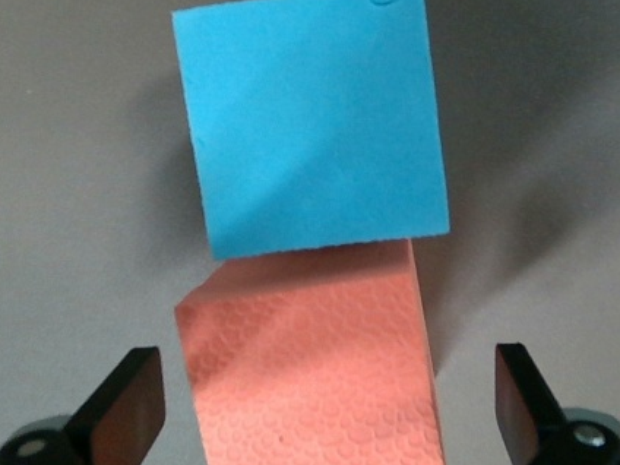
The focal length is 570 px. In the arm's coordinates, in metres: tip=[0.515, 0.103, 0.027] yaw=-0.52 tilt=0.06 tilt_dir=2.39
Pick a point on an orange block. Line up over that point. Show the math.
Orange block: pixel (313, 376)
Where the gripper would land: (330, 358)
Gap right in the picture ≈ -0.001 m
Gap up in the picture ≈ 0.008 m, after correcting for the viewing angle (in raw pixels, the point is below the landing spot)
Picture right, in the arm's axes = (cos(yaw), sin(yaw)) = (cos(-0.52), sin(-0.52)) = (0.868, -0.497)
Picture up, in the arm's axes = (-sin(yaw), cos(yaw)) = (0.497, 0.868)
Move = gap right * picture right + gap up * picture up = -0.001 * (0.868, -0.497) + 0.008 * (0.497, 0.868) = (0.003, 0.007) m
Target = tip + move = (0.515, 0.103) + (0.003, 0.007) = (0.518, 0.110) m
Distance to move = sqrt(0.003^2 + 0.007^2) = 0.008 m
Lined up before moving (within 0.02 m)? 0.008 < 0.02, so yes
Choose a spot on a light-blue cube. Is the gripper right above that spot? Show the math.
Light-blue cube: pixel (313, 129)
Where the gripper would land: (330, 358)
Gap right in the picture ≈ 0.000 m
Gap up in the picture ≈ 0.068 m
Picture right, in the arm's axes = (cos(yaw), sin(yaw)) = (cos(-0.52), sin(-0.52)) = (0.868, -0.497)
Picture up, in the arm's axes = (-sin(yaw), cos(yaw)) = (0.497, 0.868)
Move = gap right * picture right + gap up * picture up = 0.000 * (0.868, -0.497) + 0.068 * (0.497, 0.868) = (0.034, 0.059) m
Target = tip + move = (0.515, 0.103) + (0.034, 0.059) = (0.549, 0.162) m
Distance to move = sqrt(0.034^2 + 0.059^2) = 0.068 m
Lined up (within 0.02 m)? 0.068 >= 0.02, so no
